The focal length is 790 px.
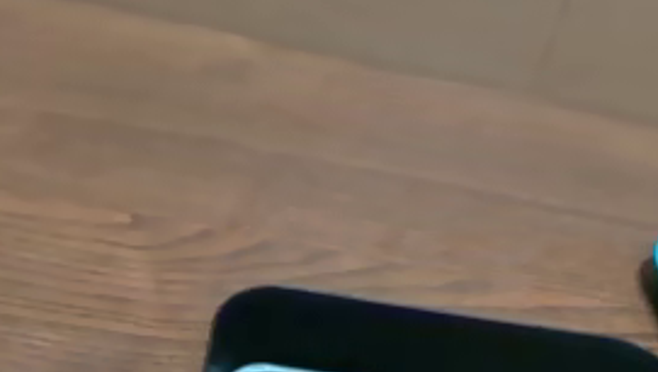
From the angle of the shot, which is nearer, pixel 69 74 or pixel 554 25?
pixel 69 74

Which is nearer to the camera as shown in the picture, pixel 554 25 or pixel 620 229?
pixel 620 229

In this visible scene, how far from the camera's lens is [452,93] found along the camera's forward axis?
1.950 feet

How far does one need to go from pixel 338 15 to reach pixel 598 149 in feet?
0.714

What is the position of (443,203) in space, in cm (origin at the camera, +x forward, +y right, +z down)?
(46.3, 6.8, 1.0)

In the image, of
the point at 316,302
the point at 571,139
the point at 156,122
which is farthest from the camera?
the point at 571,139

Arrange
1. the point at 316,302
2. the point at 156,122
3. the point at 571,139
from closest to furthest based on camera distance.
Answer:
the point at 316,302 → the point at 156,122 → the point at 571,139

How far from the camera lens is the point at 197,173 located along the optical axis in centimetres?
43.8

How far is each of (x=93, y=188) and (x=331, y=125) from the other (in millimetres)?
167

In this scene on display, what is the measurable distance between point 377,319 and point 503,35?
0.356 meters

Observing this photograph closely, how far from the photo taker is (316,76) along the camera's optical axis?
1.876 feet

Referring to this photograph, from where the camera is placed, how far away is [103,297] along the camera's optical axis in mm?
346

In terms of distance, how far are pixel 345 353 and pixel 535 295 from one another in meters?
0.135

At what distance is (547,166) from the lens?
0.526 m

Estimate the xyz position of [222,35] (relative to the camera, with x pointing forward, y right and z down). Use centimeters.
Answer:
(59.9, -8.0, -11.4)

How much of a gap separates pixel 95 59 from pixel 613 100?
1.297 feet

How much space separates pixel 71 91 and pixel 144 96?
0.043 meters

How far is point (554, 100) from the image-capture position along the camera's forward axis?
2.037 feet

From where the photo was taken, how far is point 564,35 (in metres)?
0.597

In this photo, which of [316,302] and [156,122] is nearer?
[316,302]

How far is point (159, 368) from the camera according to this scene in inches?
12.57

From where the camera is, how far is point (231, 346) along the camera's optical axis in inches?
12.26

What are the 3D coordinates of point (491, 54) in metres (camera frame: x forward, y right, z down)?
(0.608, 0.128, -0.102)
